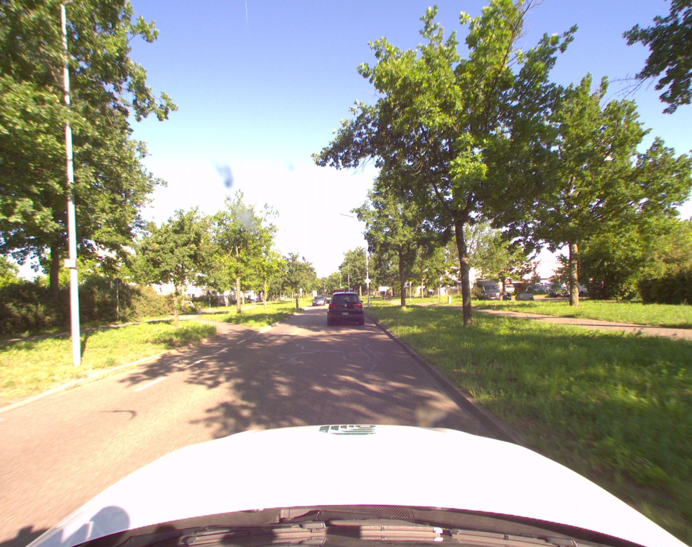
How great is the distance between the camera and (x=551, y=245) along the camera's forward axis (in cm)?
2151

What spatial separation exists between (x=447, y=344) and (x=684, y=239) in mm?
30447

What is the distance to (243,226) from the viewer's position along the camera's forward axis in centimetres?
2421

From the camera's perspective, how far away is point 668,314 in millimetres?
11729

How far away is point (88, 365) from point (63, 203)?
13.1 feet

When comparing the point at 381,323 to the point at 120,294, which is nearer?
the point at 381,323

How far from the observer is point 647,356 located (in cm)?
573

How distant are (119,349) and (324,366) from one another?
696 centimetres

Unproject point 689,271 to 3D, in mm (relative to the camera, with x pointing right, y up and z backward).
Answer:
(18967, 82, -19379)

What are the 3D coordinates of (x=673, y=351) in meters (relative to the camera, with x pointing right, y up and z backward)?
(5.47, -1.30, -5.79)

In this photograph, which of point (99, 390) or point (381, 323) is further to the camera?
point (381, 323)

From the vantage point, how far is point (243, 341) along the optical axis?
12535 mm

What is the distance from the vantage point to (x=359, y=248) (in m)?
67.9

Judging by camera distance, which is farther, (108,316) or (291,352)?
(108,316)

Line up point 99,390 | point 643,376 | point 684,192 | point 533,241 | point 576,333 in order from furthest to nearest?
point 533,241
point 684,192
point 576,333
point 99,390
point 643,376

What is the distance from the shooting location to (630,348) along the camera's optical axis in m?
6.50

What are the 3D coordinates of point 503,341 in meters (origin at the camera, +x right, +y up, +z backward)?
(3.68, -1.58, -8.10)

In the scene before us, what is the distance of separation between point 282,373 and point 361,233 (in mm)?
18927

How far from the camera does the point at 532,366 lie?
221 inches

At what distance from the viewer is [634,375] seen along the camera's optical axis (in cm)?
492

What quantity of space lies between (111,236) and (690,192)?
94.4ft

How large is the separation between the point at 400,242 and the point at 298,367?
50.4 ft

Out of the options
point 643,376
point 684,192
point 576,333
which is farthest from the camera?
point 684,192
